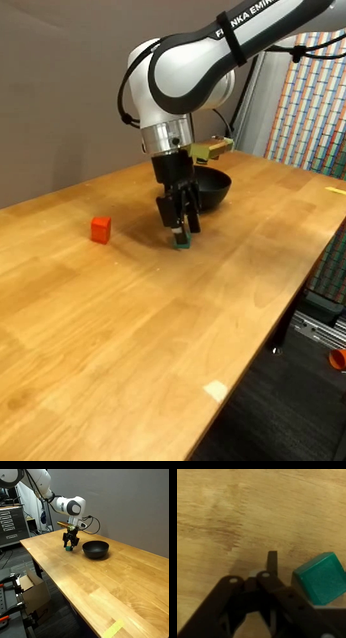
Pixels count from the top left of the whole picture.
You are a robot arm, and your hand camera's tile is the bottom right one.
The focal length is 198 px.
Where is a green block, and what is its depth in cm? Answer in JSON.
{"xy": [326, 581], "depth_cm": 16.0}
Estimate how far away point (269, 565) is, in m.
0.14
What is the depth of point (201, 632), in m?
0.08
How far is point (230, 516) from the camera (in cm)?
18.3
